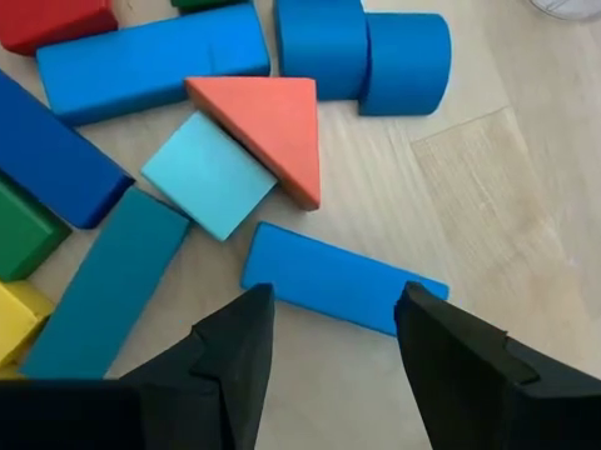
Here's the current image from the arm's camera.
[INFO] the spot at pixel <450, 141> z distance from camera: 16.7 centimeters
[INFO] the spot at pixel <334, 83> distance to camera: 14.9 centimeters
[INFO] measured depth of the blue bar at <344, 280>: 14.6 centimeters
